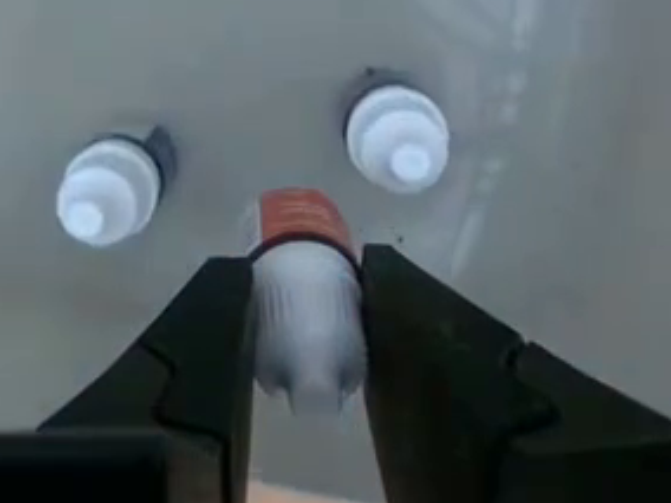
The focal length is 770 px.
The z-distance from the camera to the white-capped bottle at (121, 168) is 15.7 centimetres.
The white-capped bottle at (121, 168) measures 2.0 centimetres across.
